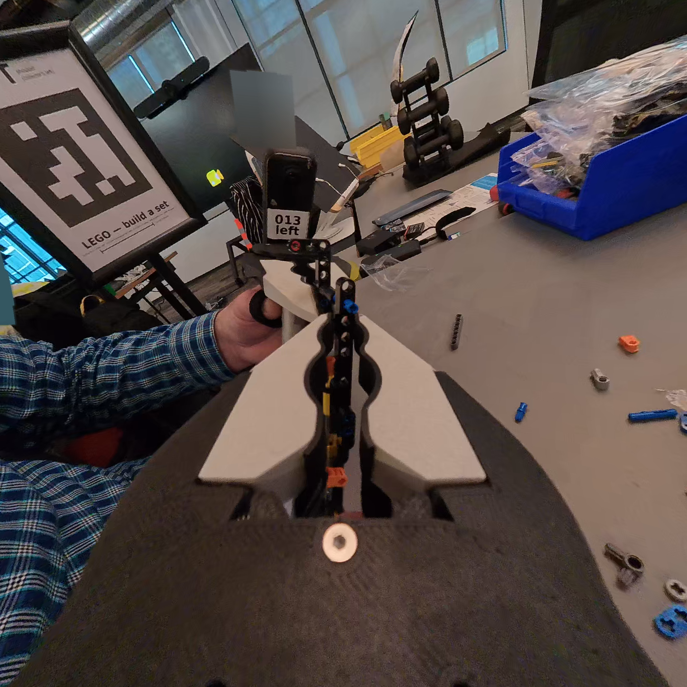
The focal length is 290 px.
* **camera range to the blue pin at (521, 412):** 23.4 cm
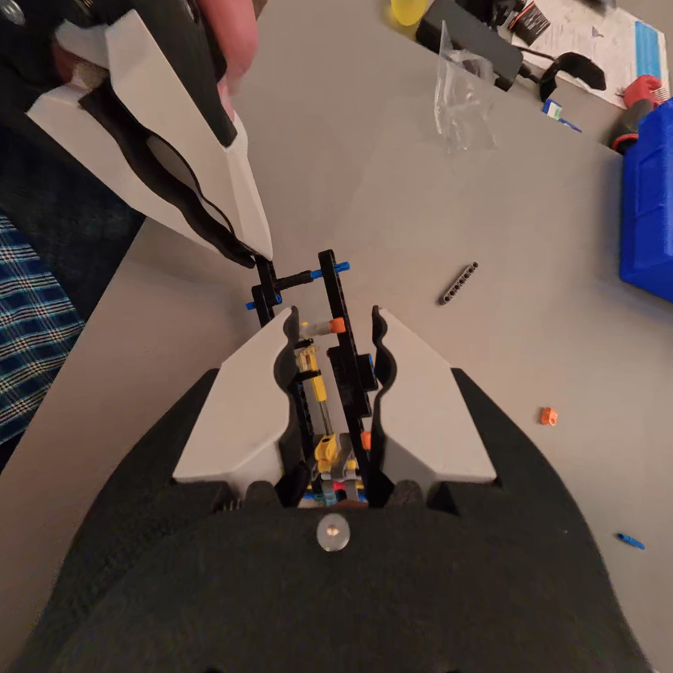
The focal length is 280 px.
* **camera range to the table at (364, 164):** 27.0 cm
